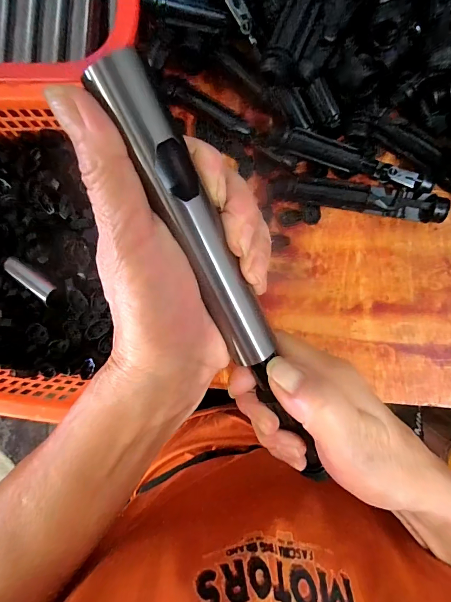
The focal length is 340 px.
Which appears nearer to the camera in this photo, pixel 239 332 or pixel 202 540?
pixel 239 332

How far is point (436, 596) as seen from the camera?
0.18 metres

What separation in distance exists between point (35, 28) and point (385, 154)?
558 millimetres

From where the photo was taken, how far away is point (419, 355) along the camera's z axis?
1.015 ft

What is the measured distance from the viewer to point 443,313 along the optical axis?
1.010 feet

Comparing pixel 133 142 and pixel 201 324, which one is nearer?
pixel 133 142

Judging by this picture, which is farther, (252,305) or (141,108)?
(252,305)

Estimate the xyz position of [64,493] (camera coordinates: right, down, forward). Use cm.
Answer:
(-8.0, 9.6, 17.0)

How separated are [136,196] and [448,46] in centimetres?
26.0

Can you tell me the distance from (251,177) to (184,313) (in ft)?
0.75

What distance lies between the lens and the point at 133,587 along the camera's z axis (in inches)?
6.81

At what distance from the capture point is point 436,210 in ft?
0.94

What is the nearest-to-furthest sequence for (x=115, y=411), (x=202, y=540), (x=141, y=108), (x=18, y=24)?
(x=141, y=108), (x=115, y=411), (x=202, y=540), (x=18, y=24)

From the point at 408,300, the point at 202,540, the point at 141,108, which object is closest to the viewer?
the point at 141,108

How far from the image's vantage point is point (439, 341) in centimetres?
30.7

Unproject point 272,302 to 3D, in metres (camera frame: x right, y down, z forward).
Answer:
(0.045, 0.002, 0.328)

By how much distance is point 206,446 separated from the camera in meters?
0.35

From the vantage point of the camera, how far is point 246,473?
258mm

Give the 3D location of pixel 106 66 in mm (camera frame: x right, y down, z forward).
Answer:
(-42, -83, 122)

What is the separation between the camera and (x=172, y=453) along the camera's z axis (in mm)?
354

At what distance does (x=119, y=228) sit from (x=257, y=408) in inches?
4.91

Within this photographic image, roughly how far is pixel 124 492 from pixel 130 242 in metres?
0.14

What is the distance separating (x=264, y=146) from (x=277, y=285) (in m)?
0.13
